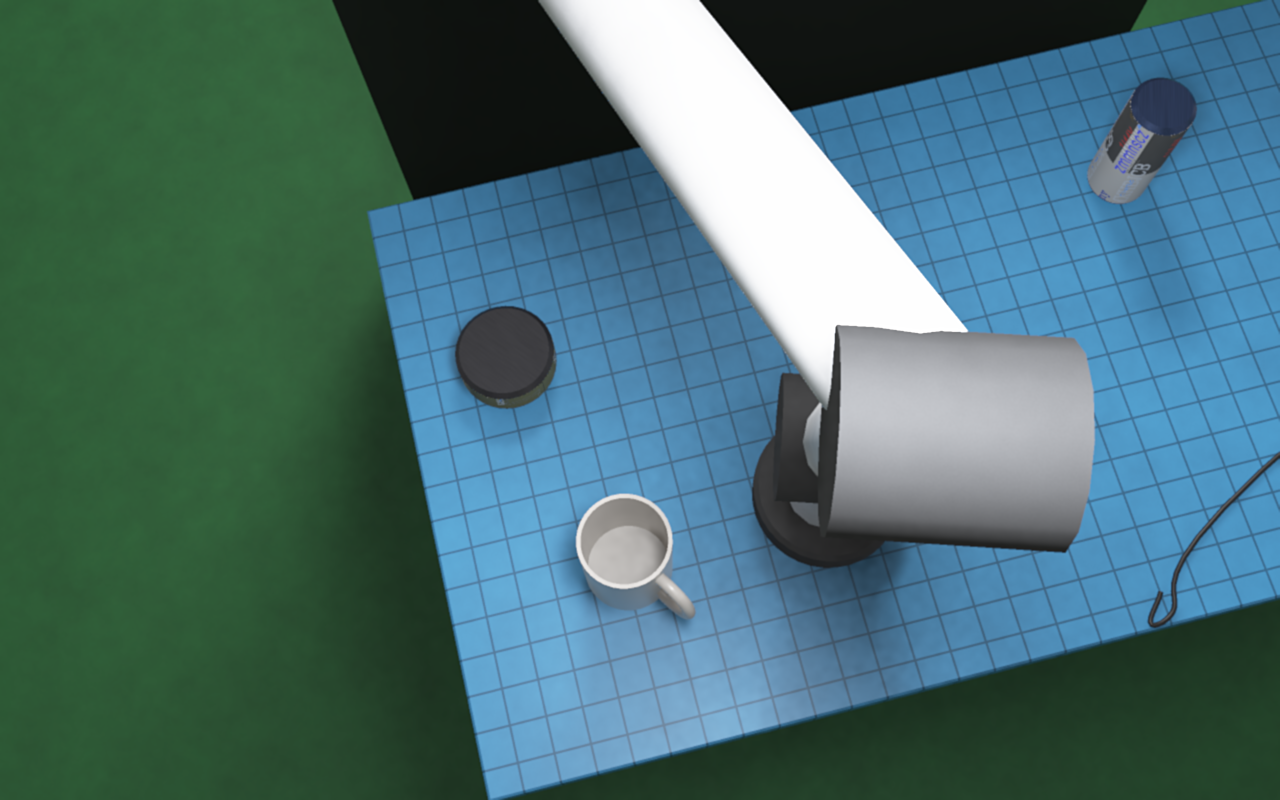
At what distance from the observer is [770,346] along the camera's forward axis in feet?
3.95

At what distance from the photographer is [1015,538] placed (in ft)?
1.91

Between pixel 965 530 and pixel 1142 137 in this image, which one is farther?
pixel 1142 137

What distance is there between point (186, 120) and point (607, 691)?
4.559 ft

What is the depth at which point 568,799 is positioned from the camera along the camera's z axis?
1802 millimetres

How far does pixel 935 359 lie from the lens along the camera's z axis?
0.57 metres

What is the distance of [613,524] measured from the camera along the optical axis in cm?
113.8

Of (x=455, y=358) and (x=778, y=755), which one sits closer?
(x=455, y=358)

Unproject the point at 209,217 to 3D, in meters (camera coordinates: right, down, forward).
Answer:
(-0.650, -0.276, 2.076)

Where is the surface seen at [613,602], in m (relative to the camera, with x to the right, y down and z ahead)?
(-0.021, 0.163, 1.109)

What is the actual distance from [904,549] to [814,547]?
0.09 metres

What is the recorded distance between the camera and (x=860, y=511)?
1.881ft

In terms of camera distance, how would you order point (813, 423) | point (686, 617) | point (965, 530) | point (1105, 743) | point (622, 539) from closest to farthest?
1. point (965, 530)
2. point (813, 423)
3. point (686, 617)
4. point (622, 539)
5. point (1105, 743)

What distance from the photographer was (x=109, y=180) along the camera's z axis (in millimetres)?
2100

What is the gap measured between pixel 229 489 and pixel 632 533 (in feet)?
3.21

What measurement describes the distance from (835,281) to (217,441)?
59.86 inches

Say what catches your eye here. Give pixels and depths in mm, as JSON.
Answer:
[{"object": "can", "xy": [1141, 140], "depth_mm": 1132}]

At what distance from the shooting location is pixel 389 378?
1989 millimetres
